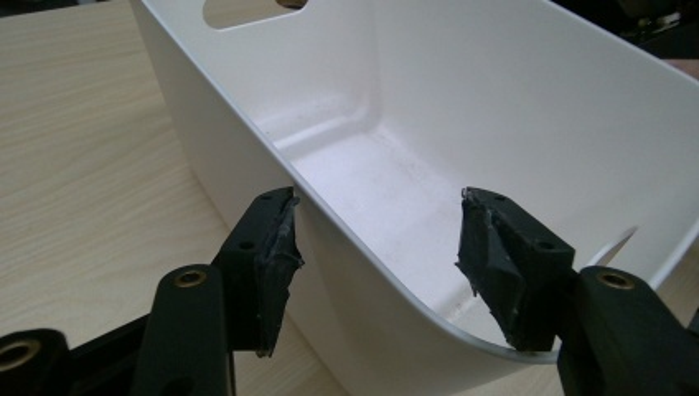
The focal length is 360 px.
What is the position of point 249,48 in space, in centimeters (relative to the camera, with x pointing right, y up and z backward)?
(-7.6, 11.3, -27.0)

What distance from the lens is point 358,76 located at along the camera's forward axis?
316mm

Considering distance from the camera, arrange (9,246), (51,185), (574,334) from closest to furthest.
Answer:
(574,334)
(9,246)
(51,185)

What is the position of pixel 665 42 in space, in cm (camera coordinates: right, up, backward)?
(18.9, 9.3, -21.3)

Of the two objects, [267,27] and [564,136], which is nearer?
[564,136]

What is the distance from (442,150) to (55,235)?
28.2 centimetres

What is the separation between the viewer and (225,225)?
0.253 metres

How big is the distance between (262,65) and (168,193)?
0.399 ft

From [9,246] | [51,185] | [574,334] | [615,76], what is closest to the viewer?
[574,334]

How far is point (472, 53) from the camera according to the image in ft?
0.843

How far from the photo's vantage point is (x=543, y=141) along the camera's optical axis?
236 millimetres

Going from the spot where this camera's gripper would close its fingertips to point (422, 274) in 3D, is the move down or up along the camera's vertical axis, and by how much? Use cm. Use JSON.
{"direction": "down", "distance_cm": 4.3}

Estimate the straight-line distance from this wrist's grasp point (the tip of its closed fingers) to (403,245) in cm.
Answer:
14.2

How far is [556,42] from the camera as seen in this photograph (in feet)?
0.708

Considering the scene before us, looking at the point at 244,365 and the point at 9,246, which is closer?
the point at 244,365

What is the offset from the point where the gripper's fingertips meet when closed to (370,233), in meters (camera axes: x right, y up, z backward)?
(0.005, -0.017, -0.140)

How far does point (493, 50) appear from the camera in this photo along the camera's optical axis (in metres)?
0.245

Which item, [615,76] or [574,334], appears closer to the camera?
[574,334]

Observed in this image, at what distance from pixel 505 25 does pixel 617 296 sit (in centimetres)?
22.6

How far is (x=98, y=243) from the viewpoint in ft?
0.762

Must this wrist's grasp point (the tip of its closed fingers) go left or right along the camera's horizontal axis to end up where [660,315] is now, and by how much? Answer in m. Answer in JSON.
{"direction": "right", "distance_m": 0.038}

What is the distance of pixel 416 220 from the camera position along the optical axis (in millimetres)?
265

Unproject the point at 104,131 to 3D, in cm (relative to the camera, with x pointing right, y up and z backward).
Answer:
(-20.2, 5.5, -29.3)

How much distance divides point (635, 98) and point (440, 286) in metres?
0.154

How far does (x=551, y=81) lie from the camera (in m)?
0.225

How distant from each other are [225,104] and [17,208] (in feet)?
0.704
